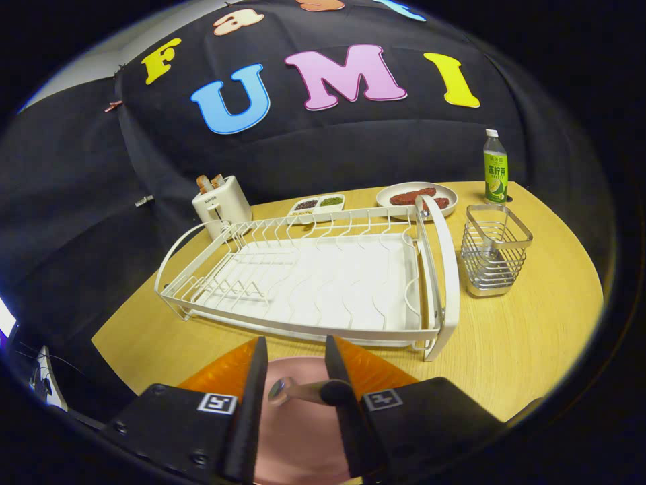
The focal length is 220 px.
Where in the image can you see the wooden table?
(518,349)

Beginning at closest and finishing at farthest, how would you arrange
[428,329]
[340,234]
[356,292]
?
1. [428,329]
2. [356,292]
3. [340,234]

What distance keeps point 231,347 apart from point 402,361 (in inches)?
8.96

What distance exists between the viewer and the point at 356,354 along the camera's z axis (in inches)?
4.36

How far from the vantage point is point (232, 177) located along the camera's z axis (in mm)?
618

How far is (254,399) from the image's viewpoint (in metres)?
0.066

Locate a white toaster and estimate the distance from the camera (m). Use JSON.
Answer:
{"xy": [221, 201], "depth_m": 0.516}

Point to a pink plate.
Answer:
(297, 430)

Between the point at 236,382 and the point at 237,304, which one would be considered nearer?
the point at 236,382

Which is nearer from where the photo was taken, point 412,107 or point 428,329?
point 428,329

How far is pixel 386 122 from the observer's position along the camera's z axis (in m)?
0.590

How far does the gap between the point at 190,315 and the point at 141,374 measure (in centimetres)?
17.5

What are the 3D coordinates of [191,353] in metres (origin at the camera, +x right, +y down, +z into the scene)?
(-0.197, 0.196, 0.253)

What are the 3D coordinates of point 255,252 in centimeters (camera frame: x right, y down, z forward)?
(-15.0, 2.4, 47.4)

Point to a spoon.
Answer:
(300, 391)

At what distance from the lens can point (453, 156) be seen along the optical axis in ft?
2.010

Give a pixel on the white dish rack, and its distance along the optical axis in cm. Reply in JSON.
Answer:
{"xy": [317, 282], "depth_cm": 34.2}

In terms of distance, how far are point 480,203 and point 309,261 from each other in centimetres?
45.2

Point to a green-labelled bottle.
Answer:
(496, 169)

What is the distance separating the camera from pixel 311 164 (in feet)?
2.329

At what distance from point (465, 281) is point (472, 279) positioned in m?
0.016

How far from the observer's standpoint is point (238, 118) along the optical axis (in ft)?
2.047

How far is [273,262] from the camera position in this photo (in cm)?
42.1
